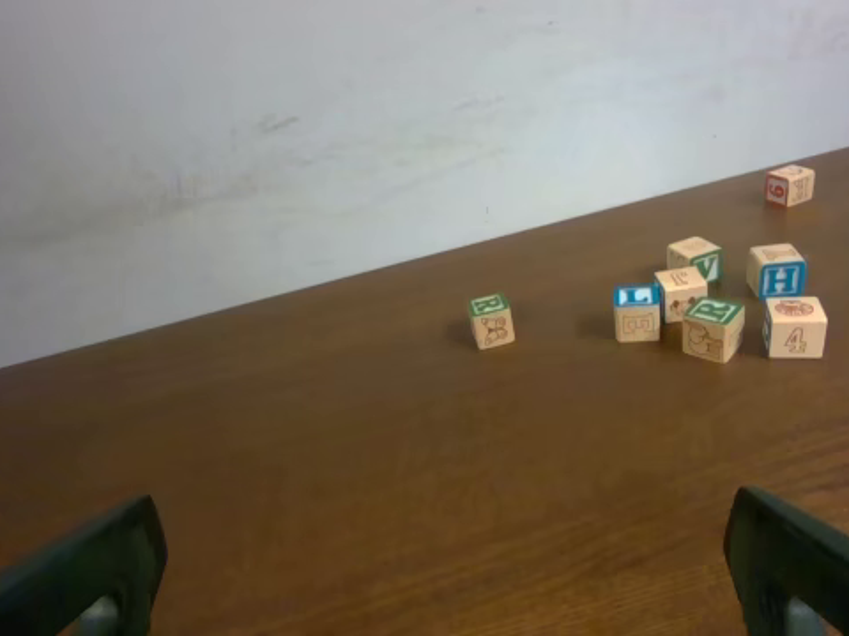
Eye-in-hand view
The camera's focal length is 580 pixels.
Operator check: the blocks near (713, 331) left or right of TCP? right
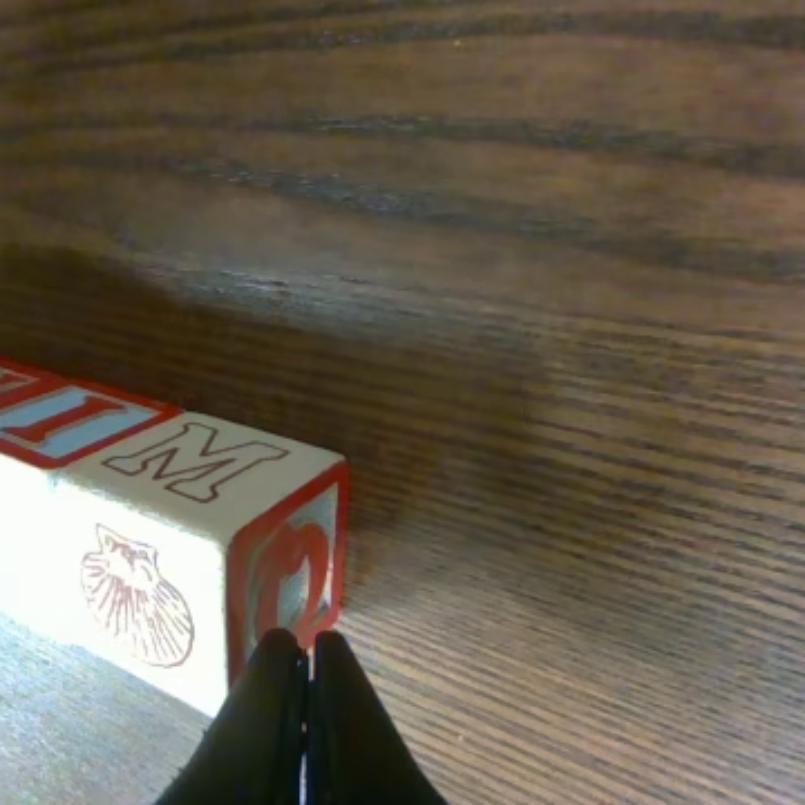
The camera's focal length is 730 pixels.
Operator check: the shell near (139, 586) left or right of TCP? left
